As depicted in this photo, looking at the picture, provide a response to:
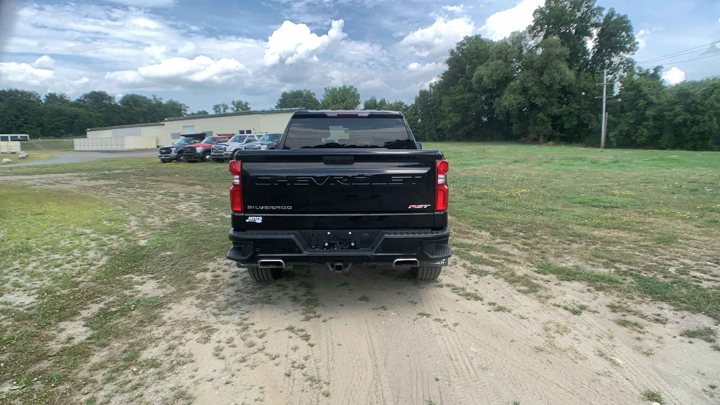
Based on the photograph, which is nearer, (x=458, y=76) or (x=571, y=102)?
(x=571, y=102)

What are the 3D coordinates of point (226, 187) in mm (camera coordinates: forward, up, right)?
(13695, 492, -4486)

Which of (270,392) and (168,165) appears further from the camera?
(168,165)

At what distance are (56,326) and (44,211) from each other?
577cm

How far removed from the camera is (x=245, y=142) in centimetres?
2606

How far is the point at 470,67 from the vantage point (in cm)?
6412

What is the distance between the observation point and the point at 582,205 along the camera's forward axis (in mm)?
9562

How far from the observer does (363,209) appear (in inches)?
154

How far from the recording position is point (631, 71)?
4831cm

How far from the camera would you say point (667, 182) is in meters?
13.0

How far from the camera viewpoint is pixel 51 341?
11.5 ft

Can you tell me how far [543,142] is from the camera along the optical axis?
52.3 metres

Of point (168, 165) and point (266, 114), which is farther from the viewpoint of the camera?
point (266, 114)

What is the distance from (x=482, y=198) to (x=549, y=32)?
5679cm

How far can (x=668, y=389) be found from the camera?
285 centimetres

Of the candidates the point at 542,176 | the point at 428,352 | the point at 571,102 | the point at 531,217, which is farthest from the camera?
the point at 571,102

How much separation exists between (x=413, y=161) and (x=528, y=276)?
95.6 inches

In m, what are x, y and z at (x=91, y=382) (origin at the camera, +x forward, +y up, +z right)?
(2.94, -1.30, -1.94)

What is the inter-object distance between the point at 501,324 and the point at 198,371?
2.69 meters

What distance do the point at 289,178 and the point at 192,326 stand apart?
5.50 feet

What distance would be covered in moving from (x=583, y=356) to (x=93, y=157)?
1752 inches

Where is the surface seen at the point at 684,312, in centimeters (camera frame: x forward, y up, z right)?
(400, -107, 318)

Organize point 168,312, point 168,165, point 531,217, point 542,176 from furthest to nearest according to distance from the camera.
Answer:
point 168,165, point 542,176, point 531,217, point 168,312
